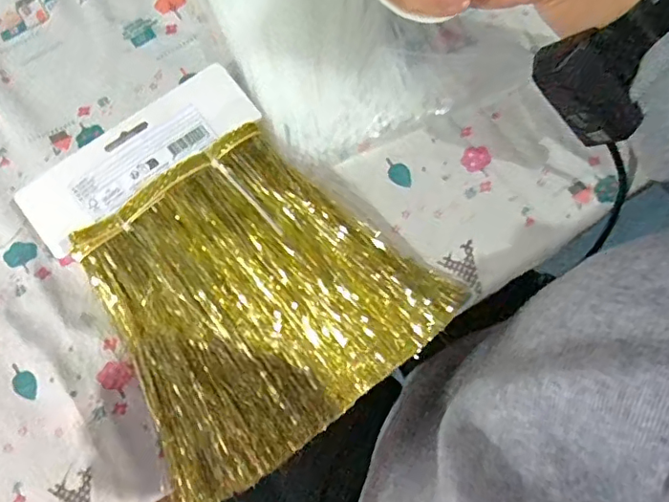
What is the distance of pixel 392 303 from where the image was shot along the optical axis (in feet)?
1.116

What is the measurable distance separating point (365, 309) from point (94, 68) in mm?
265

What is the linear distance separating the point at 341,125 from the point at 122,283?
0.178 metres

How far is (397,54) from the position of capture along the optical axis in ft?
1.299

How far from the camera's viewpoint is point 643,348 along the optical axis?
226 mm

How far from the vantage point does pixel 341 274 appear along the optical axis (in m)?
0.343

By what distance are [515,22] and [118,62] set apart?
0.291 meters

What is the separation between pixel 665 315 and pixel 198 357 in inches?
9.64

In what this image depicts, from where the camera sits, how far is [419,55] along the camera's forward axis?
401 millimetres

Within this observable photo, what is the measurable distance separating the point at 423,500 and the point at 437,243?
171 mm

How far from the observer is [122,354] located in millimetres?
343

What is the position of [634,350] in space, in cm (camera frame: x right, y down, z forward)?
(12.3, 4.1, 22.8)

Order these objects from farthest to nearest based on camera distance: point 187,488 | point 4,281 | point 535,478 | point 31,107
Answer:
1. point 31,107
2. point 4,281
3. point 187,488
4. point 535,478

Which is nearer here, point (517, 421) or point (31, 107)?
point (517, 421)

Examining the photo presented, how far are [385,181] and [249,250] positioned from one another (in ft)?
0.353

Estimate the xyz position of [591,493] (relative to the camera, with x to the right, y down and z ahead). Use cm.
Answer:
(10.3, 9.8, 22.2)

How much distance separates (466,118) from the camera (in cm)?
39.6

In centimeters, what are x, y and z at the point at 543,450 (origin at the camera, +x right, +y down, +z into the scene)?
(9.0, 8.6, 23.7)

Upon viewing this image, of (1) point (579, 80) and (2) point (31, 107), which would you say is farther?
(2) point (31, 107)

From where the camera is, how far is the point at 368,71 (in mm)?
389

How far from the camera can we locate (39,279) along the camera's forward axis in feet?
1.165

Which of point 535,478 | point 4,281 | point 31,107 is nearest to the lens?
point 535,478
